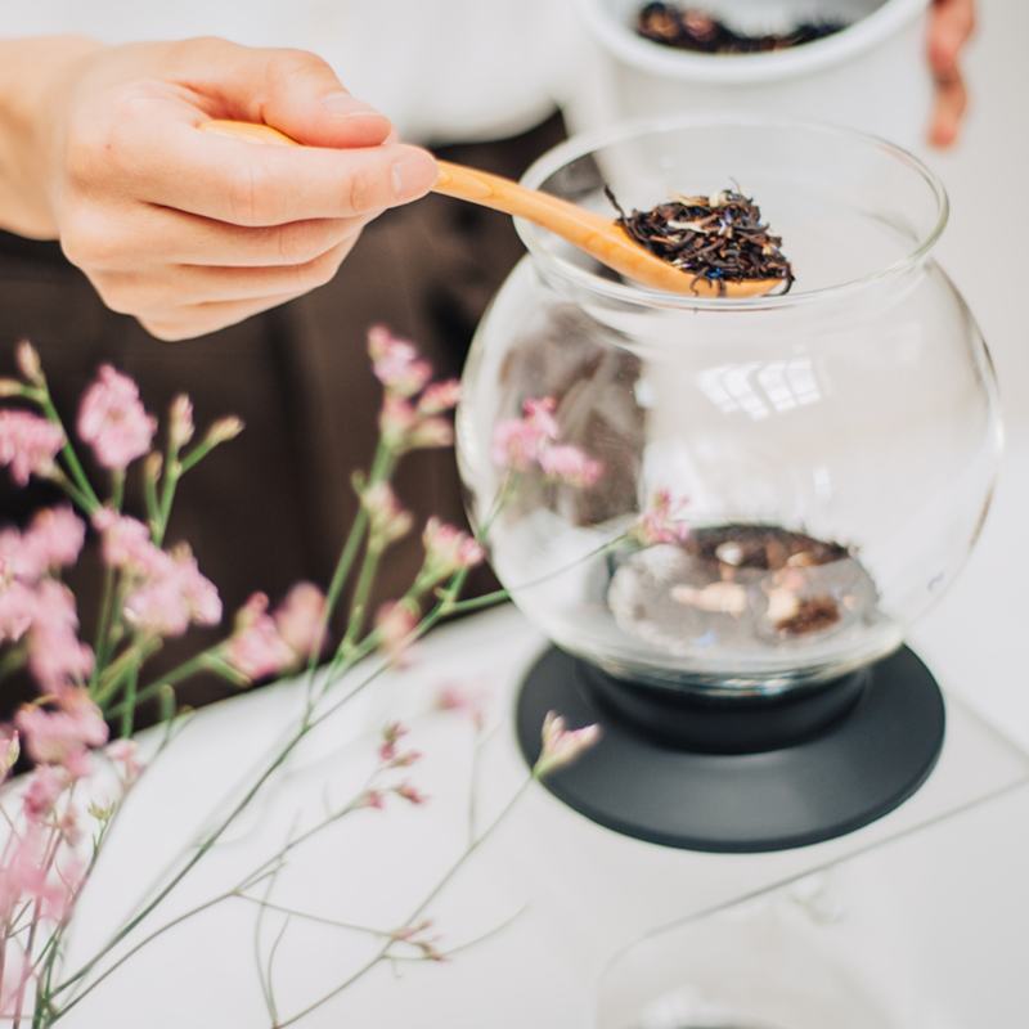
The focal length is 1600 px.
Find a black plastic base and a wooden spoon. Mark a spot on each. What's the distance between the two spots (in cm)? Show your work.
Black plastic base: at (737, 786), depth ~ 37.1 cm
Wooden spoon: at (549, 219), depth ~ 35.9 cm
Difference in the image plane ~ 13.6 cm
Depth difference = 37.1 - 35.9 = 1.2 cm
Straight-line distance = sqrt(difference in the image plane**2 + depth difference**2) = sqrt(13.6**2 + 1.2**2) = 13.7 cm
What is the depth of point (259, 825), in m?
0.385
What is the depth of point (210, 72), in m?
0.359
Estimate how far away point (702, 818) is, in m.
0.364
